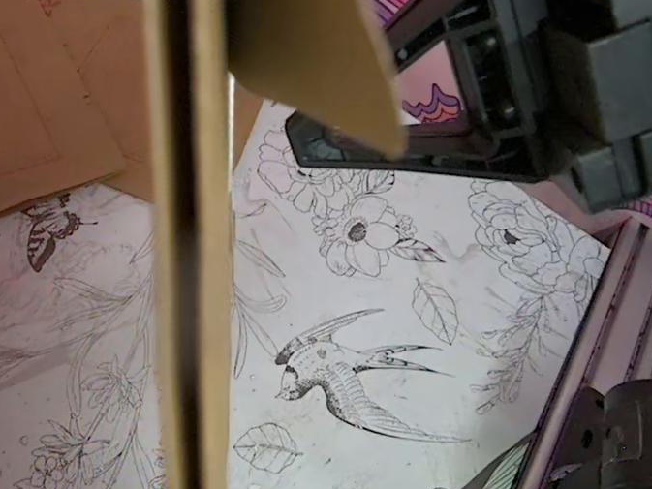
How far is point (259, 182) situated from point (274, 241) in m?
0.062

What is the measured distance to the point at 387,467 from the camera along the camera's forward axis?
1.706 ft

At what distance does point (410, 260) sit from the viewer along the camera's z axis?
0.624 meters

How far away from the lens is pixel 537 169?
218 millimetres

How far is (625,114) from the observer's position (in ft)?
0.606

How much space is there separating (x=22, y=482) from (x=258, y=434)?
168 mm

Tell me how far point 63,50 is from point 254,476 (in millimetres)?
425

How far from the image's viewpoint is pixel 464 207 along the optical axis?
2.224 feet

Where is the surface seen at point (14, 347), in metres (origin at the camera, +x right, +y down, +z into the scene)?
(-0.237, 0.073, 0.466)

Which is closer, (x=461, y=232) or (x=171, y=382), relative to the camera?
(x=171, y=382)

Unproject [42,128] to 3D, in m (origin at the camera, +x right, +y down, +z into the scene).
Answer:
(-0.266, -0.101, 0.565)

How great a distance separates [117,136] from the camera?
58.8cm

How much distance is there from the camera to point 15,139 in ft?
1.801

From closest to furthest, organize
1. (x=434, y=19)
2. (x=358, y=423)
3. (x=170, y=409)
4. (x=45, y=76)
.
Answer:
(x=170, y=409) → (x=434, y=19) → (x=358, y=423) → (x=45, y=76)

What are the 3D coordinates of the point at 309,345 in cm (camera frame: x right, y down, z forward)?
(-2.0, 7.5, 55.0)

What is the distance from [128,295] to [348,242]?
0.207m

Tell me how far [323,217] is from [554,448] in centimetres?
25.3

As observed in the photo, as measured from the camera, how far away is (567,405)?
0.593 m

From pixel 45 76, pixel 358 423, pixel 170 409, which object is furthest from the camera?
pixel 45 76

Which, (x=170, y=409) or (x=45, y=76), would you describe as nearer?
(x=170, y=409)

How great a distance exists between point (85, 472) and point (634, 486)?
34.0 cm

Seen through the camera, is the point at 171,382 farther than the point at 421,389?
No

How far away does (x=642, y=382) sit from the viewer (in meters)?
0.464
